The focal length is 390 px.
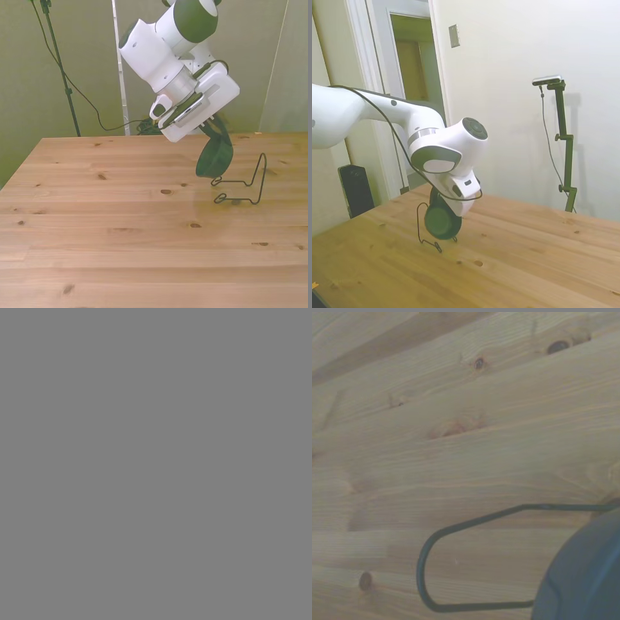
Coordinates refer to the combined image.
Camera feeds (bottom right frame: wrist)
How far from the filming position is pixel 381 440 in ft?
1.482

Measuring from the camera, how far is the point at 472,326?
371 mm

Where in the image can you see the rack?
(422, 569)

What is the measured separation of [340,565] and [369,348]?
0.883 feet

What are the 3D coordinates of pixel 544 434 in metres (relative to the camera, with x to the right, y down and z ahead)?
(0.062, -0.025, 0.316)

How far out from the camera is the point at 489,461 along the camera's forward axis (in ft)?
1.147

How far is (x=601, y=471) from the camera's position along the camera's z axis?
0.285 meters

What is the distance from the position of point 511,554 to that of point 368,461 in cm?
21.9

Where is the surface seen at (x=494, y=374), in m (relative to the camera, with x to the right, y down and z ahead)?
(0.025, -0.081, 0.351)

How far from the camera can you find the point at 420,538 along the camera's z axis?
401mm

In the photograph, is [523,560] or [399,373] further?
[399,373]

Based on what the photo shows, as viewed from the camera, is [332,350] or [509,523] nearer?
[509,523]

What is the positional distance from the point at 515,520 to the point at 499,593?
0.065 metres

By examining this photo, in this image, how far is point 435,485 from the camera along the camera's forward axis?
0.392 meters

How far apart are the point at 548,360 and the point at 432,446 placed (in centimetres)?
14.4

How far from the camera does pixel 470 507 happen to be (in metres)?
0.361

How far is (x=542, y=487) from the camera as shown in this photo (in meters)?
0.315

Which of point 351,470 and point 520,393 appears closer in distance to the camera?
point 520,393
